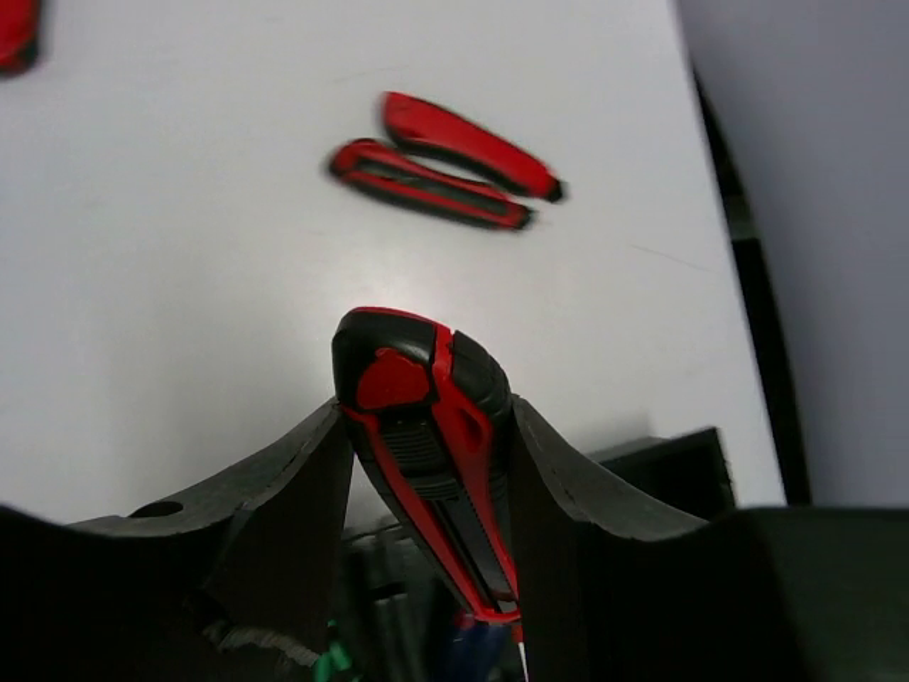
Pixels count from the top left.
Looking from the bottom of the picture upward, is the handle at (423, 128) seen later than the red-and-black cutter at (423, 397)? yes
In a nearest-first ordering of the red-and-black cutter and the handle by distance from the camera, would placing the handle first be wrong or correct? wrong
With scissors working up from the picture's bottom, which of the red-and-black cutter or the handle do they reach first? the red-and-black cutter
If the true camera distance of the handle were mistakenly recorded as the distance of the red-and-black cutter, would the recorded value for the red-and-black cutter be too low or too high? too high
